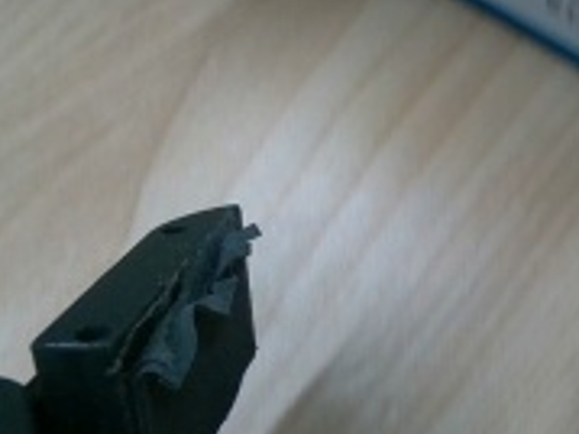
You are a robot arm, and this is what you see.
Q: Depth check: is pixel (570, 344) in front of pixel (137, 289) from the camera's point of view?
A: No B: Yes
A: A
Q: What distance is there between pixel (195, 225) and pixel (561, 27)?
A: 15 cm B: 8 cm
A: B
Q: Find out if pixel (79, 419) is farther than 3 cm from the camera
A: Yes B: No
A: A
Q: Pixel (350, 76) is how far from the camera?
A: 8 cm B: 15 cm
A: B
Q: distance camera pixel (470, 153)
A: 9 cm B: 13 cm
A: B
Q: Which object lies further away from the lens, pixel (561, 27) or pixel (195, 225)?
A: pixel (195, 225) B: pixel (561, 27)
A: B
Q: Taking depth into account, what's the distance between pixel (570, 344) and pixel (137, 289)?
A: 13 cm B: 25 cm C: 7 cm D: 49 cm
A: C
